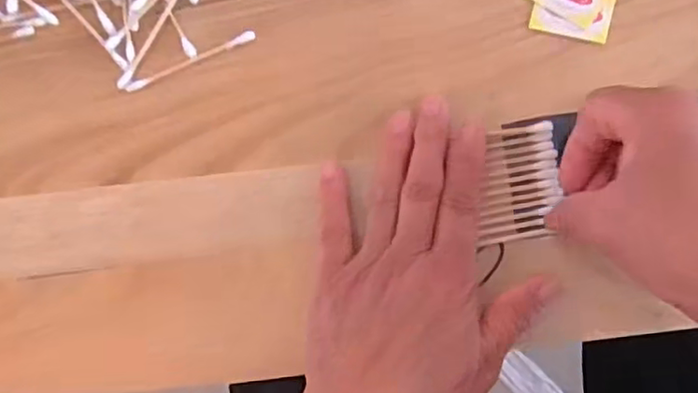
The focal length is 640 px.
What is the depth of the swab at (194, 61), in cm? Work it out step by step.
Endpoints: (126, 91), (256, 34)
Actual span ~ 7.3 cm
Span in pixels = sqrt((256 - 126)**2 + (91 - 34)**2) = 142 px
Depth = focal length * actual span / span in pixels = 640 * 7.3 / 142 = 32.9 cm
